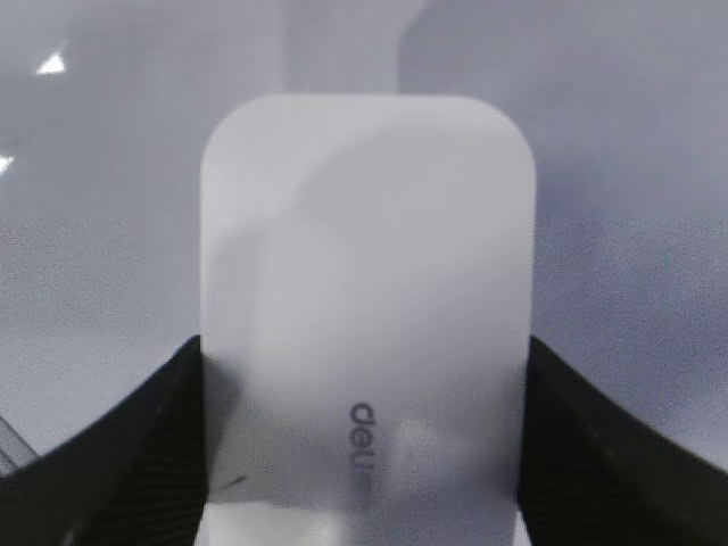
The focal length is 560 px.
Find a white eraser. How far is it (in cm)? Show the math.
Pixel: (367, 221)
Edges: (201, 320), (529, 320)
Size in pixels = 529 - 201 = 328 px
Actual size ≈ 6.1 cm
Distance = focal length * actual size / size in pixels = 560 * 6.1 / 328 = 10.4 cm
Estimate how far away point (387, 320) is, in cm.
10.2
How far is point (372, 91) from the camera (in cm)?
18.2
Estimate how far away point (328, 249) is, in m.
0.102
